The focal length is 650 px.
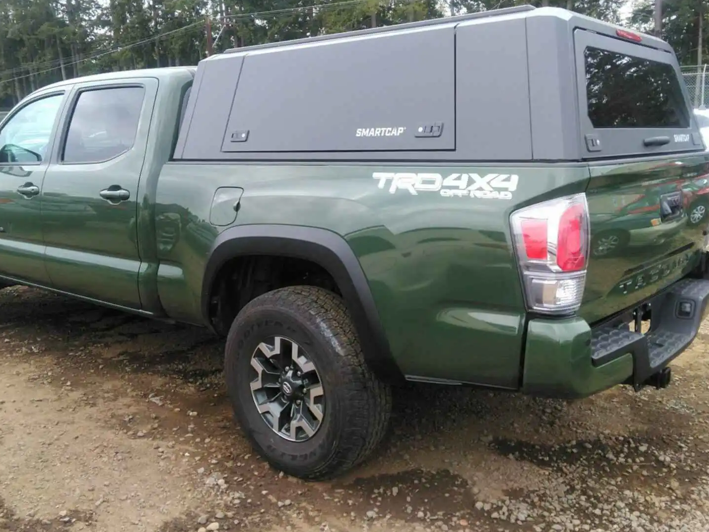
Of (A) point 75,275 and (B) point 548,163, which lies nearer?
(B) point 548,163

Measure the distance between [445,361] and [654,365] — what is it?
88 cm

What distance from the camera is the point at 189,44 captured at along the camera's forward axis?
3780cm

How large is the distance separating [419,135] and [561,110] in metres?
0.54

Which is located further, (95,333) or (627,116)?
(95,333)

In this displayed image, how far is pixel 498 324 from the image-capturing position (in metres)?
2.33

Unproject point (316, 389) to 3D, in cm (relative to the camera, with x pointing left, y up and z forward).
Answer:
(17, -53, 282)

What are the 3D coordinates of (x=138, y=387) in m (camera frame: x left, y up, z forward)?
(1.35, -0.75, 4.01)

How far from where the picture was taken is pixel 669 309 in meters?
3.08

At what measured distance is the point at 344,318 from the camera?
2.74 m

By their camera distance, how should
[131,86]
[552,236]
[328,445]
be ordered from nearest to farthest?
[552,236], [328,445], [131,86]

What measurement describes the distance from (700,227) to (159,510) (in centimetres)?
283

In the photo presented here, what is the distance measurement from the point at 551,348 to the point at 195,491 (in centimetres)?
169

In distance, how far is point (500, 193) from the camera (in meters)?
2.28

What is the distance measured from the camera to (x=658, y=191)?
2.72 metres

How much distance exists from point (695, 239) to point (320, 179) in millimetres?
1851

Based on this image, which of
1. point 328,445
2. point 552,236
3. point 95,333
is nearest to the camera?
point 552,236

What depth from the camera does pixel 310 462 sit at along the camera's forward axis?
2834 mm

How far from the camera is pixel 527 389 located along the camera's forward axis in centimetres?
236

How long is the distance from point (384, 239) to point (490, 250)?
427 millimetres

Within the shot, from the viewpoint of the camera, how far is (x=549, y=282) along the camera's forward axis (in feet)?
7.30

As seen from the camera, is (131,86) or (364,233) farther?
(131,86)

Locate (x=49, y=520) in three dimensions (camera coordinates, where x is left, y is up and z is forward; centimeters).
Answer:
(127, -106, 269)
